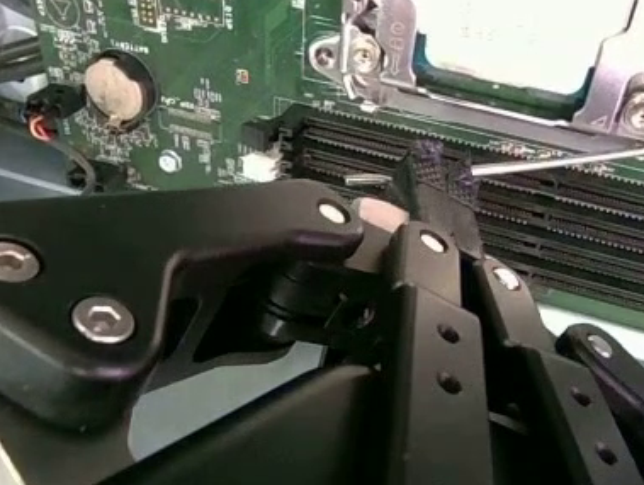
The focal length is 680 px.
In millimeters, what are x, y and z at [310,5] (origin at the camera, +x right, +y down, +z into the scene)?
(-3, -61, 175)

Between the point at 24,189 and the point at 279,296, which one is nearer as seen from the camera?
the point at 279,296

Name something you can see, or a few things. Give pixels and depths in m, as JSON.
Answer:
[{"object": "round coin battery", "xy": [119, 91], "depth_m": 0.208}, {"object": "thin metal locking lever", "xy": [581, 157], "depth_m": 0.168}]

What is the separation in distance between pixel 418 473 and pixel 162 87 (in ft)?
0.555

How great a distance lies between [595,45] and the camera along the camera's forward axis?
0.480 ft

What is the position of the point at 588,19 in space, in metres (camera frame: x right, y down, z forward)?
(0.059, -0.049, 0.144)

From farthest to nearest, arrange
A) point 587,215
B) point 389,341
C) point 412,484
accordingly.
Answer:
point 587,215
point 389,341
point 412,484

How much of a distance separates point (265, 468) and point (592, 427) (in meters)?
0.044

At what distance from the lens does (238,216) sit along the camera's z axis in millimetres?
100

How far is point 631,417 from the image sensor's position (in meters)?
0.103

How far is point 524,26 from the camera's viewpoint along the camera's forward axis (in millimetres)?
149

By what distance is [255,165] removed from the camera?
7.43 inches

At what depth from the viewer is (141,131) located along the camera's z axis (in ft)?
0.728

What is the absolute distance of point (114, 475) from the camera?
6.3 centimetres

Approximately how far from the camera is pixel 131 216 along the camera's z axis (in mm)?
90

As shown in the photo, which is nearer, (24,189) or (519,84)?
(519,84)

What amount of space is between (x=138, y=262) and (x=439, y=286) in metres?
0.046

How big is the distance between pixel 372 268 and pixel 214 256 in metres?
0.031
